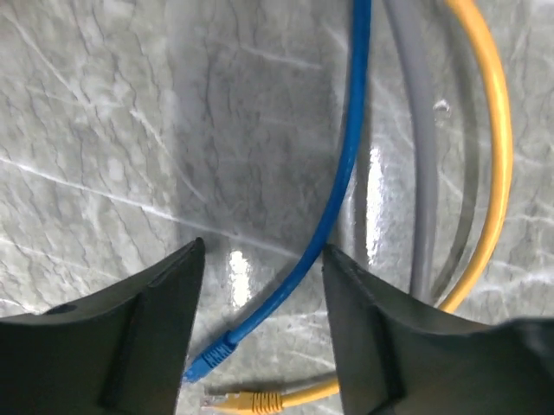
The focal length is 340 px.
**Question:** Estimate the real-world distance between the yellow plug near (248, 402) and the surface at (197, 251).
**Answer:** Somewhere around 9.2cm.

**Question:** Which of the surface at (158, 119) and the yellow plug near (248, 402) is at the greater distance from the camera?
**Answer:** My answer is the yellow plug near (248, 402).

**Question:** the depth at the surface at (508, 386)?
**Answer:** I'd estimate 3.5cm.

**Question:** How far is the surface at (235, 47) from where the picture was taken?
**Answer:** I'd say 12.5cm.

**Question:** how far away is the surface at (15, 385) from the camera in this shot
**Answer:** The depth is 4.9cm.

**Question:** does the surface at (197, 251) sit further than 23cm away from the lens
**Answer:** No.

